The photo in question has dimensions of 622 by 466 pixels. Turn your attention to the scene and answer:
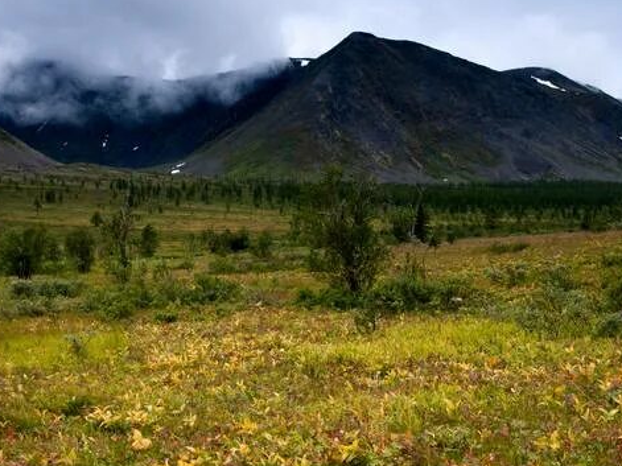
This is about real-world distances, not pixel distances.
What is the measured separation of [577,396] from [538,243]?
5340cm

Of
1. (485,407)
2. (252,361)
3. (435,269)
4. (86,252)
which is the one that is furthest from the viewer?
(86,252)

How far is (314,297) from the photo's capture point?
29.0 m

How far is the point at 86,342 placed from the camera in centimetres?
1949

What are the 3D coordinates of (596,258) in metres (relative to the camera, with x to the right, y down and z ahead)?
(17.06, 1.61, 42.88)

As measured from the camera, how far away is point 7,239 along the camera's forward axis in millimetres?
59157

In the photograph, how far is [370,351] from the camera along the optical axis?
16242 millimetres

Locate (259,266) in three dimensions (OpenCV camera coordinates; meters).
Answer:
(-4.78, 3.06, 61.08)

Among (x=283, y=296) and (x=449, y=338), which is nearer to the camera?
(x=449, y=338)

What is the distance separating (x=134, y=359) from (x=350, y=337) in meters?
6.19

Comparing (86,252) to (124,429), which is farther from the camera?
(86,252)

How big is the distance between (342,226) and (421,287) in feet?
15.1

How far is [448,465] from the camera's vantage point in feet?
28.0

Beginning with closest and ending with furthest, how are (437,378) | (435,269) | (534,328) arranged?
(437,378)
(534,328)
(435,269)

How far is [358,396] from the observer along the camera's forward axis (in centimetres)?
1206

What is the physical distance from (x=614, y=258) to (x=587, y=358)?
1134 inches

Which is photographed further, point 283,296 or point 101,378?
point 283,296

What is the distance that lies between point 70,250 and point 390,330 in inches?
2187

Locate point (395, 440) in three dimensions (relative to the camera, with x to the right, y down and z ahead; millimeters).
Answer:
(1159, 2907, 9482)

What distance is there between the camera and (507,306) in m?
24.1

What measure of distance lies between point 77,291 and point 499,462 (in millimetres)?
33123

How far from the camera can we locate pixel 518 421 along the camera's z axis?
10.1 meters

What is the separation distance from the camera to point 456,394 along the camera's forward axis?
39.7 ft
